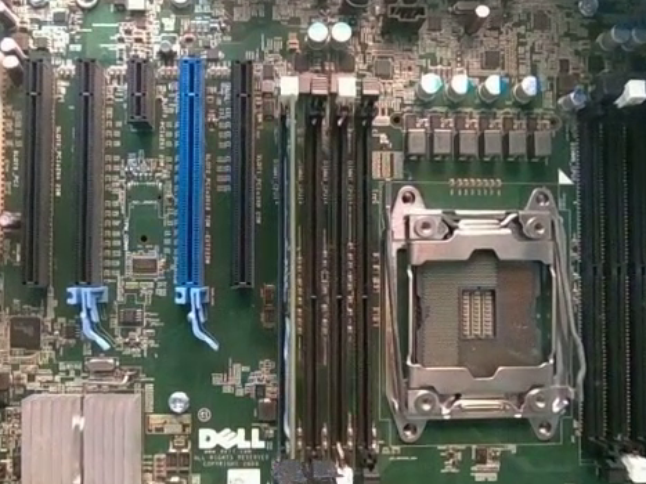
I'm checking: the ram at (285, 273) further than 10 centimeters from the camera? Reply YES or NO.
YES
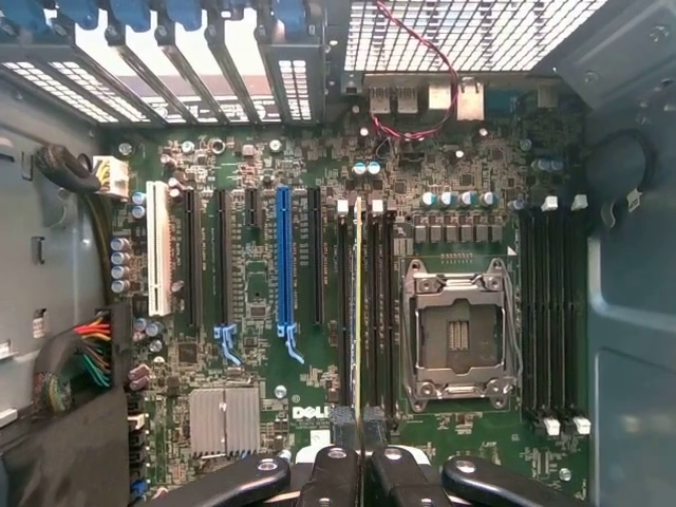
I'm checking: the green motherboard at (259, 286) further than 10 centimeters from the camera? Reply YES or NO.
YES
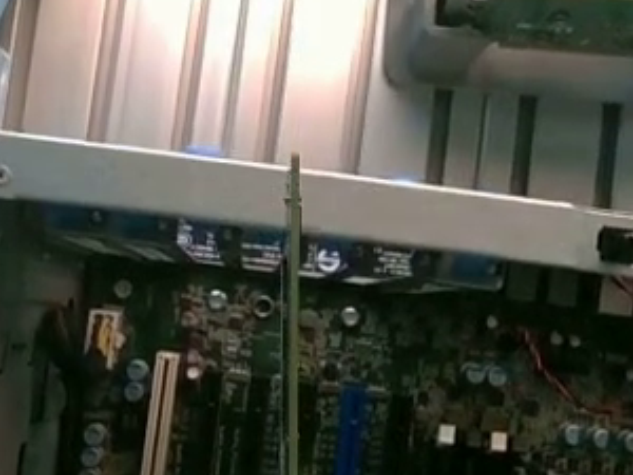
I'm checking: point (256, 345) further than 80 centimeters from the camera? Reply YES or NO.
NO
